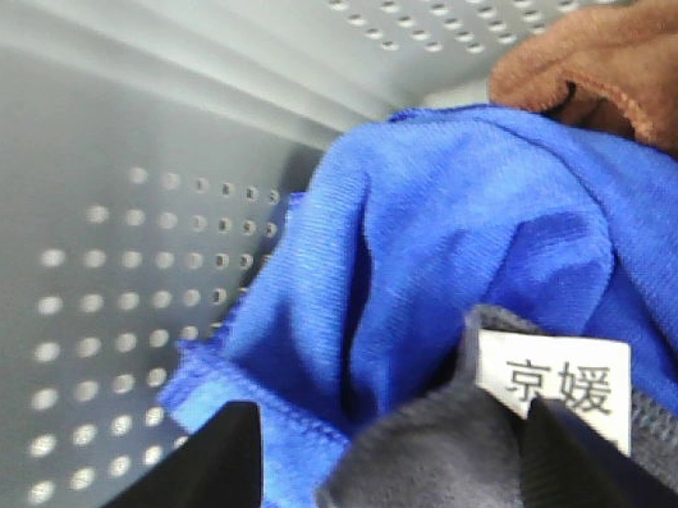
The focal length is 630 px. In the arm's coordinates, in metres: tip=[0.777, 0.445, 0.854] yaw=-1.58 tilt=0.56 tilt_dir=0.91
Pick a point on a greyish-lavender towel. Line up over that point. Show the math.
Greyish-lavender towel: pixel (425, 506)
Where the gripper would land: (415, 429)
Offset right in the picture ≈ 0.000 m
Offset up in the picture ≈ -0.018 m
Picture right, in the arm's axes = (cos(yaw), sin(yaw)) = (cos(-1.58), sin(-1.58)) = (-0.009, -1.000)
Picture up, in the arm's axes = (-sin(yaw), cos(yaw)) = (1.000, -0.009)
Move = offset right * picture right + offset up * picture up = 0.000 * (-0.009, -1.000) + (-0.018) * (1.000, -0.009) = (-0.018, 0.000) m
Target = tip + move = (0.777, 0.445) + (-0.018, 0.000) = (0.759, 0.445) m
Length of the move = sqrt((-0.018)^2 + 0.000^2) = 0.018 m
Lined up to begin with (within 0.02 m)? 0.018 < 0.02, so yes
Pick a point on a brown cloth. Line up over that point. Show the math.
Brown cloth: pixel (674, 76)
Where the gripper would land: (415, 429)
Offset right in the picture ≈ 0.044 m
Offset up in the picture ≈ 0.085 m
Picture right, in the arm's axes = (cos(yaw), sin(yaw)) = (cos(-1.58), sin(-1.58)) = (-0.009, -1.000)
Picture up, in the arm's axes = (-sin(yaw), cos(yaw)) = (1.000, -0.009)
Move = offset right * picture right + offset up * picture up = 0.044 * (-0.009, -1.000) + 0.085 * (1.000, -0.009) = (0.085, -0.045) m
Target = tip + move = (0.777, 0.445) + (0.085, -0.045) = (0.862, 0.400) m
Length of the move = sqrt(0.085^2 + (-0.045)^2) = 0.096 m
Lined up to begin with (within 0.02 m)? 0.096 >= 0.02, so no
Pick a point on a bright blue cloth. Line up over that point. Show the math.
Bright blue cloth: pixel (496, 243)
Where the gripper would land: (415, 429)
Offset right in the picture ≈ 0.007 m
Offset up in the picture ≈ 0.040 m
Picture right, in the arm's axes = (cos(yaw), sin(yaw)) = (cos(-1.58), sin(-1.58)) = (-0.009, -1.000)
Picture up, in the arm's axes = (-sin(yaw), cos(yaw)) = (1.000, -0.009)
Move = offset right * picture right + offset up * picture up = 0.007 * (-0.009, -1.000) + 0.040 * (1.000, -0.009) = (0.040, -0.007) m
Target = tip + move = (0.777, 0.445) + (0.040, -0.007) = (0.817, 0.438) m
Length of the move = sqrt(0.040^2 + (-0.007)^2) = 0.041 m
Lined up to begin with (within 0.02 m)? 0.041 >= 0.02, so no
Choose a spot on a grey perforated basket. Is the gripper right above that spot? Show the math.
Grey perforated basket: pixel (99, 193)
Where the gripper would land: (415, 429)
Offset right in the picture ≈ -0.073 m
Offset up in the picture ≈ 0.049 m
Picture right, in the arm's axes = (cos(yaw), sin(yaw)) = (cos(-1.58), sin(-1.58)) = (-0.009, -1.000)
Picture up, in the arm's axes = (-sin(yaw), cos(yaw)) = (1.000, -0.009)
Move = offset right * picture right + offset up * picture up = -0.073 * (-0.009, -1.000) + 0.049 * (1.000, -0.009) = (0.050, 0.073) m
Target = tip + move = (0.777, 0.445) + (0.050, 0.073) = (0.827, 0.518) m
Length of the move = sqrt(0.050^2 + 0.073^2) = 0.088 m
Lined up (within 0.02 m)? 0.088 >= 0.02, so no
